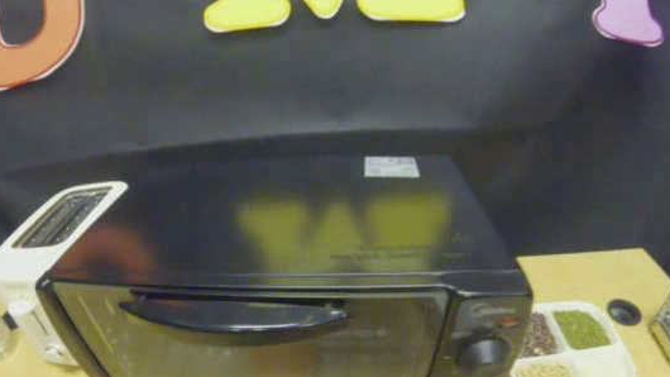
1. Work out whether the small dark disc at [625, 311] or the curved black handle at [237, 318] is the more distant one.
The small dark disc
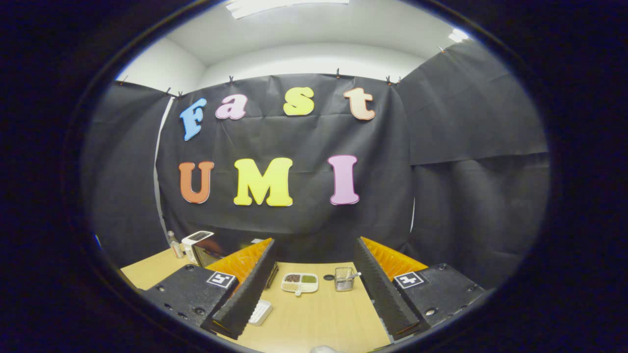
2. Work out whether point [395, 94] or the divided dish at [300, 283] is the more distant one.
Point [395, 94]
